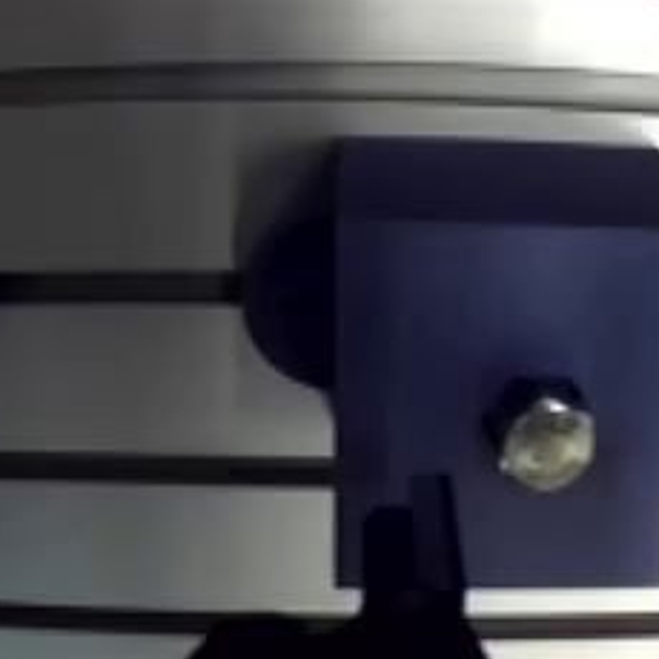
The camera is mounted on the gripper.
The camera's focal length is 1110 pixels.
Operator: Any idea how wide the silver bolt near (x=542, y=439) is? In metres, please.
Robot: 0.017 metres
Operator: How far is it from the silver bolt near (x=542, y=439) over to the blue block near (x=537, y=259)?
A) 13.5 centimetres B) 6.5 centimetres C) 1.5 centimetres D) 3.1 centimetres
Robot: D)
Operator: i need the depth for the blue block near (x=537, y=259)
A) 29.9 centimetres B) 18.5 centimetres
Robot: B)
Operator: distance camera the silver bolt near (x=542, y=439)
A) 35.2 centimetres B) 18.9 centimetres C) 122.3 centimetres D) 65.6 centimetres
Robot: B)
